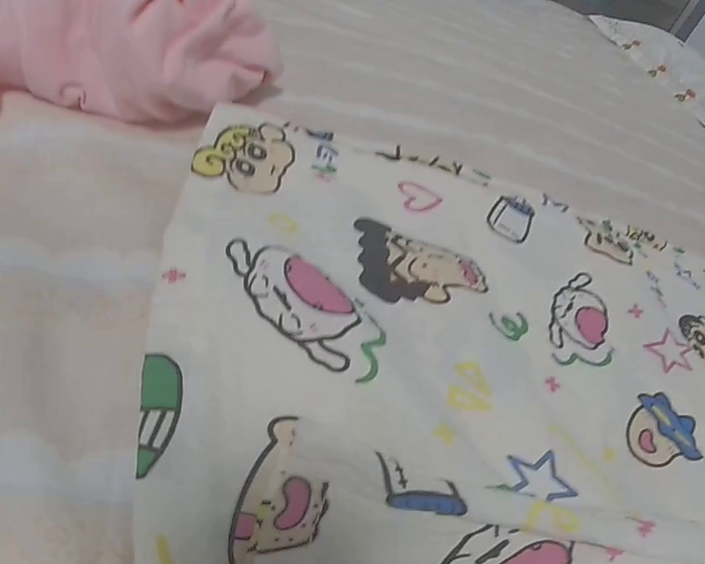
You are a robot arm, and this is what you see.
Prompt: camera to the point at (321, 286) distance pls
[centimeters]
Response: Approximately 16.8 centimeters.

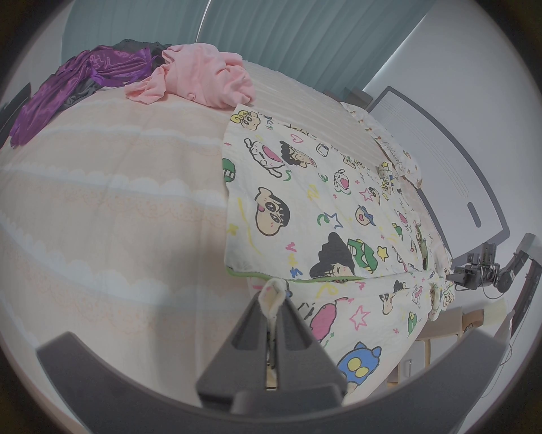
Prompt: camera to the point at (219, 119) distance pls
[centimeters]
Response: Approximately 17.5 centimeters.

